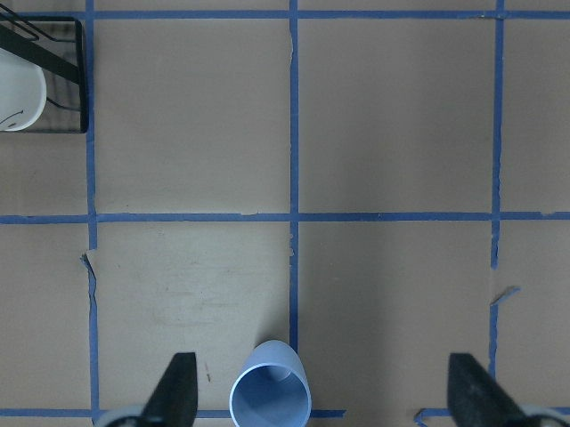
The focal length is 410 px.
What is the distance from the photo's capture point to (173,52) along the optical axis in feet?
1.60

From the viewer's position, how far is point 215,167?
19.44 inches

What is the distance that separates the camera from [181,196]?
0.49m

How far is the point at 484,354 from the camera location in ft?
1.65

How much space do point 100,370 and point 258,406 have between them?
0.669 ft

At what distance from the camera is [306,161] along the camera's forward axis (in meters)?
0.49

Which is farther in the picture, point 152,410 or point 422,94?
point 422,94

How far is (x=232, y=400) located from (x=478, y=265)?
32.4cm

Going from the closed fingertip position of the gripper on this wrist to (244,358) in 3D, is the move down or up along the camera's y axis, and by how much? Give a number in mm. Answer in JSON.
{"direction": "down", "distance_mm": 120}

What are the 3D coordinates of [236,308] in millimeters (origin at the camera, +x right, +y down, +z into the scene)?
(-64, 116, 501)

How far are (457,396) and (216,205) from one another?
39.2cm

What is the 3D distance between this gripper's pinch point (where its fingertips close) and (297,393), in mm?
336

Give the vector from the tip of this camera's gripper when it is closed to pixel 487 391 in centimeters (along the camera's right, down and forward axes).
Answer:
(4.6, -0.7, -4.2)

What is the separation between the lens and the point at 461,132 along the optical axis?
0.49 metres

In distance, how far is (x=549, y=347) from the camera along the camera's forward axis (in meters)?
0.50

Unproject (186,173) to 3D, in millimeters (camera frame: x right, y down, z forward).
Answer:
(-123, -48, 494)

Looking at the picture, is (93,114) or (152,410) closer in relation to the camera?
(152,410)

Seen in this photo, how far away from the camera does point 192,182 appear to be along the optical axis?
494mm

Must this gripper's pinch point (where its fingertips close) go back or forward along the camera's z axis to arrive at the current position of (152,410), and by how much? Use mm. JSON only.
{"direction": "back", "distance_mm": 50}

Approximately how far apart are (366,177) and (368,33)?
17.1 centimetres

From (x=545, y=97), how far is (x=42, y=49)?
557 mm

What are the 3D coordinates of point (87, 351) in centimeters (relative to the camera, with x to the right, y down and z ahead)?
(-24.6, 17.0, 50.2)

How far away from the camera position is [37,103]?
0.43 m

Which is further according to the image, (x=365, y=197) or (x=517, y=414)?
(x=365, y=197)

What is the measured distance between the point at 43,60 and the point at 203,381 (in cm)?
39.7
